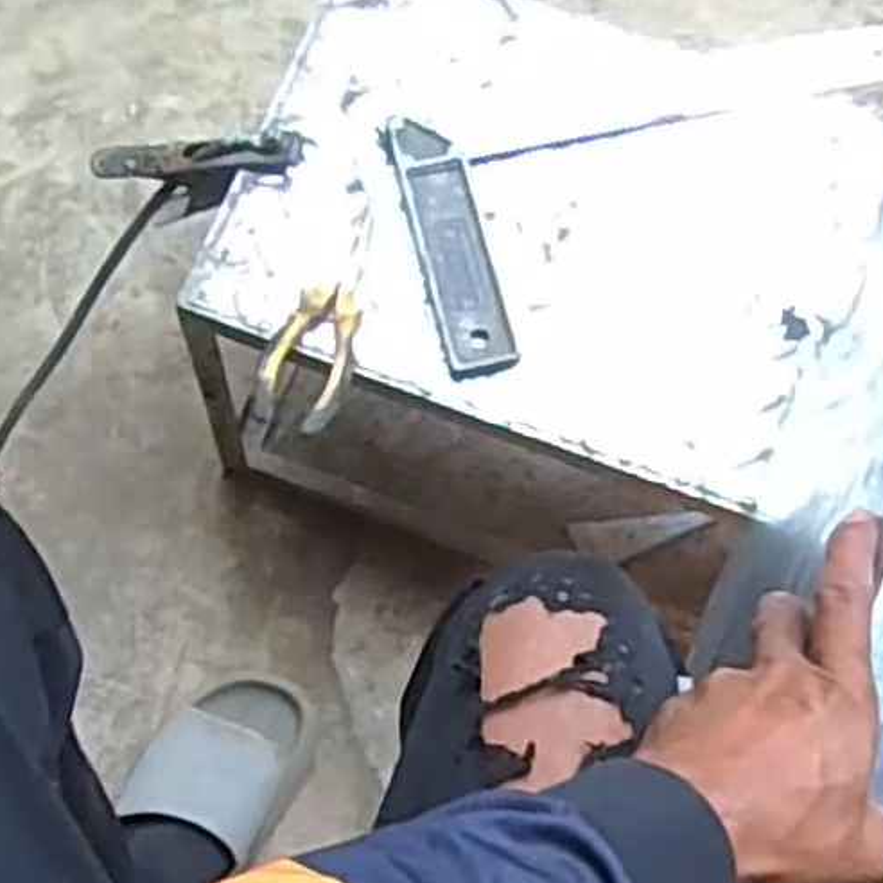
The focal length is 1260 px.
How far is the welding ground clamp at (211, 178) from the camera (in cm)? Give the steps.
Opposite edges: (92, 174), (303, 153)
Actual size: about 14.4 cm
Size in the image = sqrt((303 - 92)^2 + (174 - 153)^2) = 212 px
Distance = focal length * actual size / size in the image = 1260 * 14.4 / 212 = 85.6 cm
